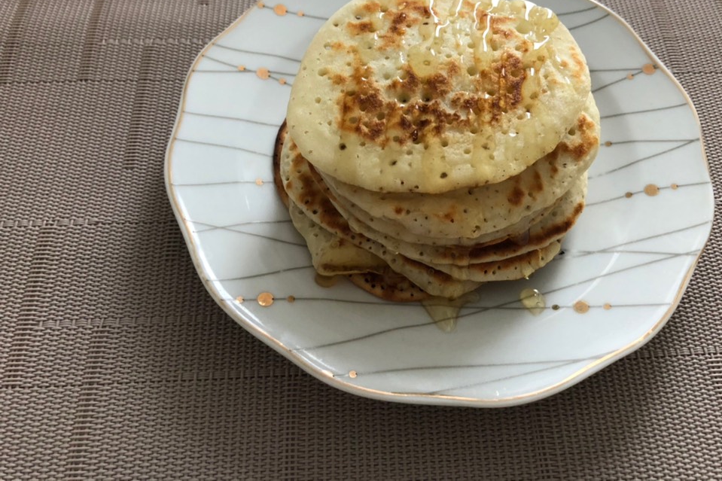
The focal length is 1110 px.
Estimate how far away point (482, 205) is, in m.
0.375
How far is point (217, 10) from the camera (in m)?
0.497
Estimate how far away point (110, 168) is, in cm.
43.6
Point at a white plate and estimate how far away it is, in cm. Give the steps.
Position in the image: (491, 331)
Edge pixels: (166, 168), (702, 246)
Apparent size = √((702 − 166)² + (246 − 168)²) = 542 px
Real size ≈ 19.7 cm
Depth = focal length × real size ÷ apparent size = 1110 × 19.7 ÷ 542 = 40.3 cm
